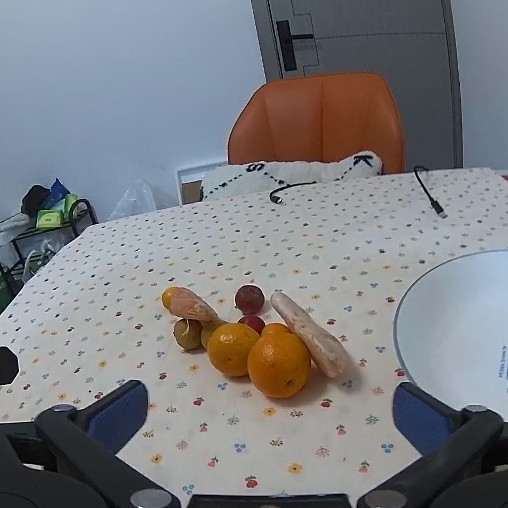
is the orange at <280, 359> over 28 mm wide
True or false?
True
